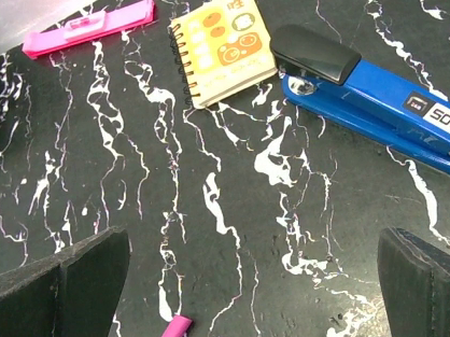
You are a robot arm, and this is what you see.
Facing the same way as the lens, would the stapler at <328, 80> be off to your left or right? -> right
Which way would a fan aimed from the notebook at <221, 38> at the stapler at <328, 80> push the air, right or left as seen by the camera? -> right
